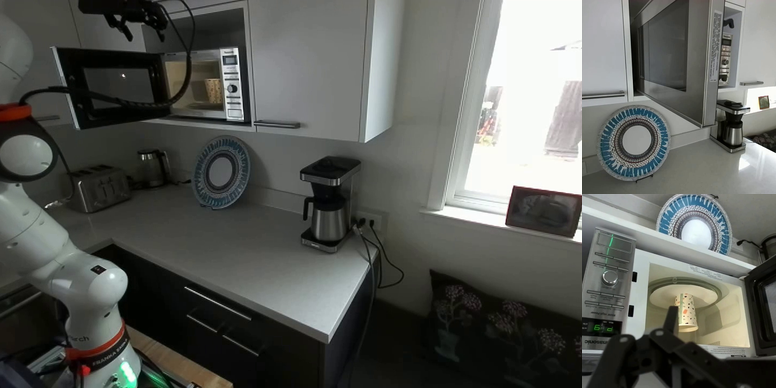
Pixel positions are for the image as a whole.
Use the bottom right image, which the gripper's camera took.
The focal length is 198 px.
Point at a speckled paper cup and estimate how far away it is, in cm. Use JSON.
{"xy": [689, 310], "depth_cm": 63.4}
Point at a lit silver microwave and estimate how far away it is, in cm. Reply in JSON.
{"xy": [609, 294], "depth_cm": 38.2}
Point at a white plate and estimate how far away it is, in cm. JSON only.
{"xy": [660, 294], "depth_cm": 65.0}
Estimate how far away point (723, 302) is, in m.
0.73
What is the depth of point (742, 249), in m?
1.26
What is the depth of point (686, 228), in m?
0.95
